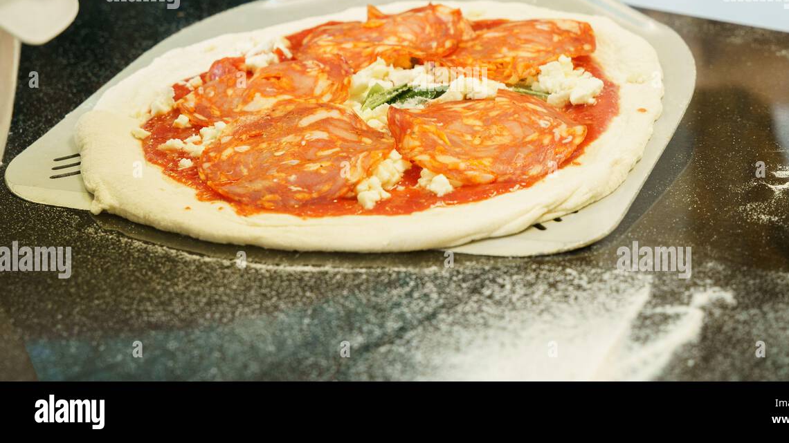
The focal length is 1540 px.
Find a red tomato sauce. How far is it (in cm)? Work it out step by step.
Pixel: (405, 185)
Opposite edges: (149, 159), (603, 131)
Size in pixels = sqrt((603 - 149)^2 + (159 - 131)^2) = 455 px
Actual size ≈ 25.3 cm
Distance = focal length * actual size / size in pixels = 1540 * 25.3 / 455 = 85.6 cm
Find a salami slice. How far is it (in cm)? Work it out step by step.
Pixel: (486, 137)
Opposite edges: (392, 134), (584, 137)
Size in pixels = sqrt((584 - 392)^2 + (137 - 134)^2) = 192 px
Actual size ≈ 10.7 cm
Distance = focal length * actual size / size in pixels = 1540 * 10.7 / 192 = 85.8 cm
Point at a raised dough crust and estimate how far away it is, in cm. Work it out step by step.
Pixel: (360, 230)
Opposite edges: (81, 171), (648, 135)
Size in pixels = sqrt((648 - 81)^2 + (171 - 135)^2) = 568 px
Actual size ≈ 31.0 cm
Distance = focal length * actual size / size in pixels = 1540 * 31.0 / 568 = 84.0 cm
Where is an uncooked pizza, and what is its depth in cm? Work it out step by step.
Pixel: (374, 128)
Opposite edges: (82, 159), (657, 101)
Size in pixels = sqrt((657 - 82)^2 + (159 - 101)^2) = 578 px
Actual size ≈ 33.0 cm
Distance = focal length * actual size / size in pixels = 1540 * 33.0 / 578 = 87.9 cm
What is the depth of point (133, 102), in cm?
94.7
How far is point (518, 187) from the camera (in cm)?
83.3
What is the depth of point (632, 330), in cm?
74.1
